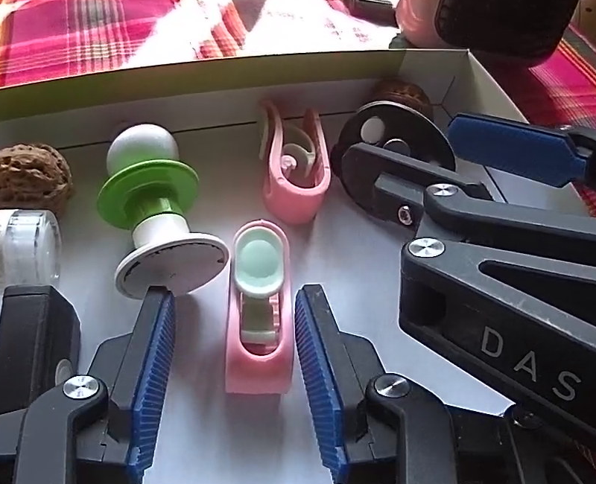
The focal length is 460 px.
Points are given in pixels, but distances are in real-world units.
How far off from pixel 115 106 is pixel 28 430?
4.79 inches

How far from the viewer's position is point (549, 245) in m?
0.084

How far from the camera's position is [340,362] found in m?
0.090

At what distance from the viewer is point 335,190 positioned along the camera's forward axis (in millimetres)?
176

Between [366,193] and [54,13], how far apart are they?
20.4 cm

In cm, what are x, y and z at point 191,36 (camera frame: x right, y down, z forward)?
(-5.4, -10.5, 21.5)

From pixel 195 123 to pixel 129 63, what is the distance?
0.198 feet

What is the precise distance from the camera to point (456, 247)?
0.276 feet

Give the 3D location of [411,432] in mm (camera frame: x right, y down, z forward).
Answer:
(20, 32, 71)

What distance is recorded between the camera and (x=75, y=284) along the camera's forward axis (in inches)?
5.35

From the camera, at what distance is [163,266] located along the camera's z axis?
0.399ft

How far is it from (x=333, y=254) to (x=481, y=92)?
0.105 m

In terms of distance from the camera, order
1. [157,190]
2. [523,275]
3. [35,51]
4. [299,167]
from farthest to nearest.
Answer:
[35,51]
[299,167]
[157,190]
[523,275]

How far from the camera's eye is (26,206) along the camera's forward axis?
4.94 inches

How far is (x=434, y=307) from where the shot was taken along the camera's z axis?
0.280 ft

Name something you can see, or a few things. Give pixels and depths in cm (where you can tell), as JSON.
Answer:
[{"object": "clear cap", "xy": [21, 250]}, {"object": "black block", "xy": [33, 347], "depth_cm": 9.8}]

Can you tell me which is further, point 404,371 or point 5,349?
point 404,371

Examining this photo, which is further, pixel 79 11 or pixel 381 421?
pixel 79 11
